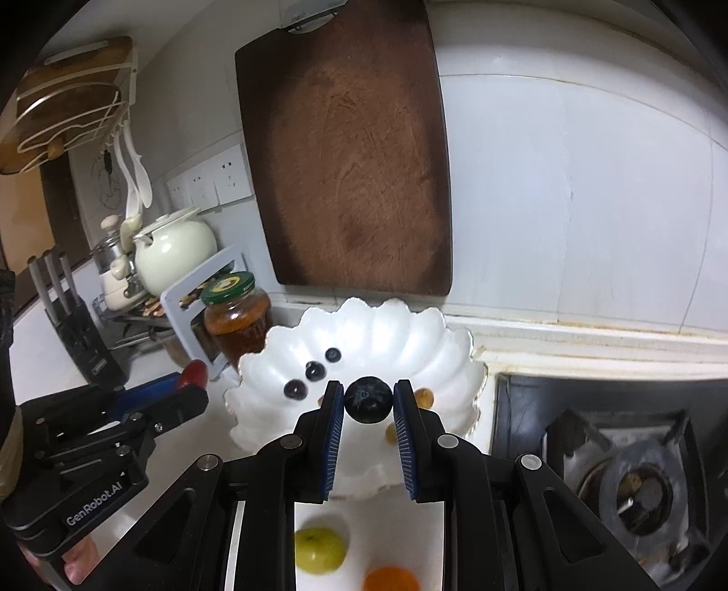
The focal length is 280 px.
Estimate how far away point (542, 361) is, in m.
0.33
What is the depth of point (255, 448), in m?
0.23
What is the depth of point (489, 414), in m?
0.28
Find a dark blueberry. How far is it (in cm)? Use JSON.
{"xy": [367, 398], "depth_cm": 11.8}
